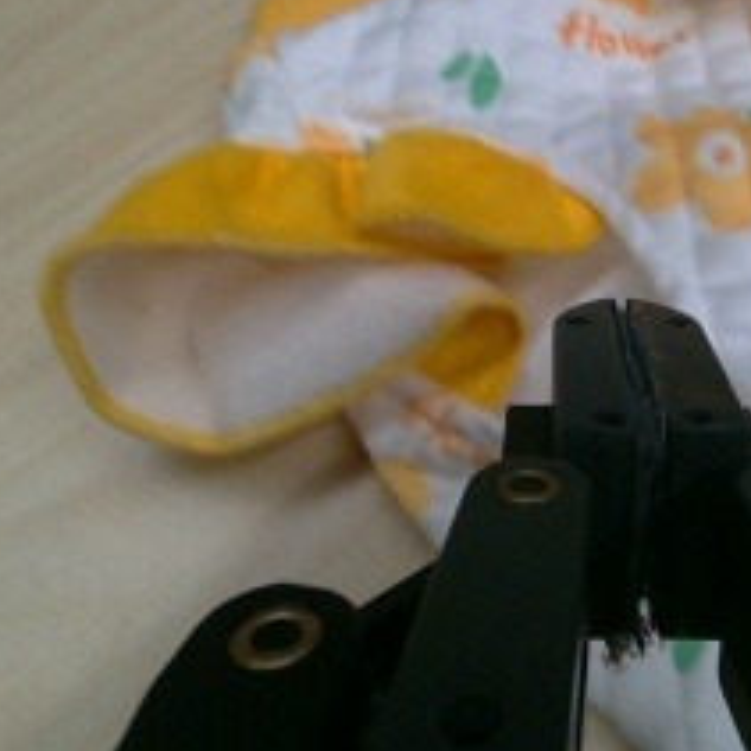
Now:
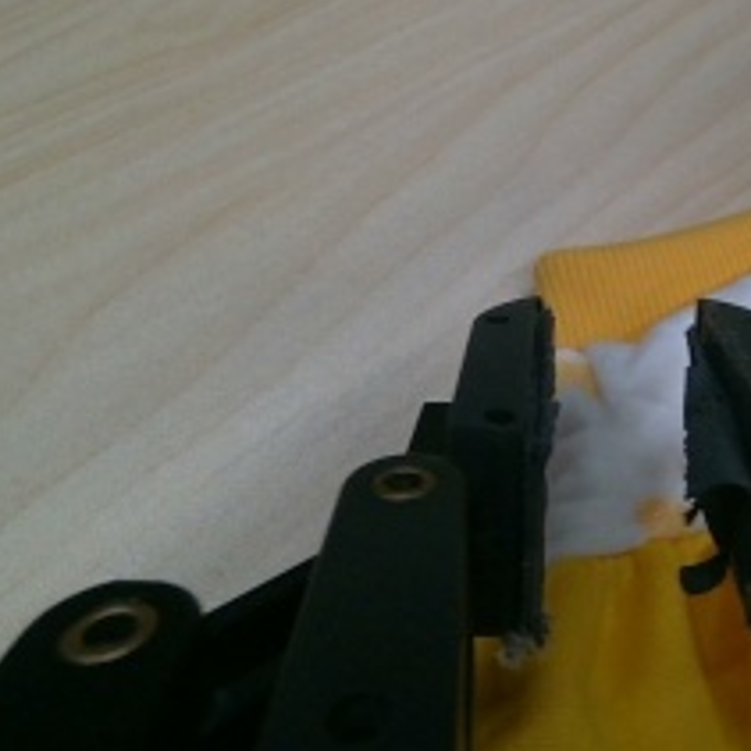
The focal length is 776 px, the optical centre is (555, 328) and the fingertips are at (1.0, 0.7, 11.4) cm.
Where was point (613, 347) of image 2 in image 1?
[291, 36]
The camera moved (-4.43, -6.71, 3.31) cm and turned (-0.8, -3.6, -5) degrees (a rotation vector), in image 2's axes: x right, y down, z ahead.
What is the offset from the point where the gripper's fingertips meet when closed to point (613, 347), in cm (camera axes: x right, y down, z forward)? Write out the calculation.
Match in image 1: (291, 36)
Lens distortion: small
Without the rotation = (291, 36) rotated by (0.8, 3.6, 5) degrees = (369, 9)
Parallax in y = 9 − 347 = -338 px
Pixels from centre = 9 − 328 = -319 px
Depth = (focal length × move down − pixels from centre × move ahead) ÷ parallax = (776 × (-6.71) − (-319) × 3.31) ÷ (-338) = (-5206.96 − (-1055.89)) ÷ (-338) = -4151.07 ÷ (-338) = 12.3 cm
Right of the camera = (x − centre x) × depth ÷ focal length = (613 − 555) × 12.3 ÷ 776 = 0.9 cm
Down from the camera = (y − centre y) × depth ÷ focal length = (347 − 328) × 12.3 ÷ 776 = 0.3 cm
From the fingertips = (right, down, depth) − fingertips = (0.9, 0.3, 12.3) − (1.0, 0.7, 11.4) = (-0.1, -0.4, 0.9) cm
Is that point where the fingertips would close? maybe
